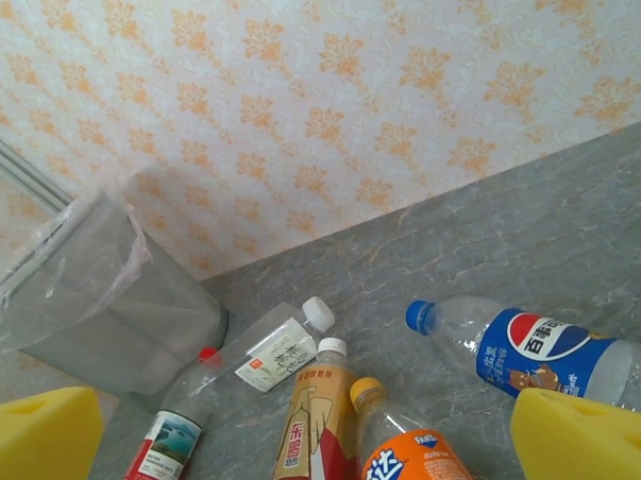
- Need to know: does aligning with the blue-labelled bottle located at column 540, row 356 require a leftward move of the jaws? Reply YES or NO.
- NO
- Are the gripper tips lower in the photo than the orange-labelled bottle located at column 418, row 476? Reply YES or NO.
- NO
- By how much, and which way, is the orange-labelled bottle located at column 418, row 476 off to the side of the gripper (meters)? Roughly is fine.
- right: 0.07 meters
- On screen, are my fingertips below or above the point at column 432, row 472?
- above
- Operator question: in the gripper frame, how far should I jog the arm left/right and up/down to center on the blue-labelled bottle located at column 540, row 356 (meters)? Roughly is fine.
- right: 0.16 meters and down: 0.11 meters
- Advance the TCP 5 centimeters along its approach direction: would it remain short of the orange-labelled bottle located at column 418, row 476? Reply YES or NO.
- YES
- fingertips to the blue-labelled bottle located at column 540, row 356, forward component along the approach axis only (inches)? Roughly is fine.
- 6 inches
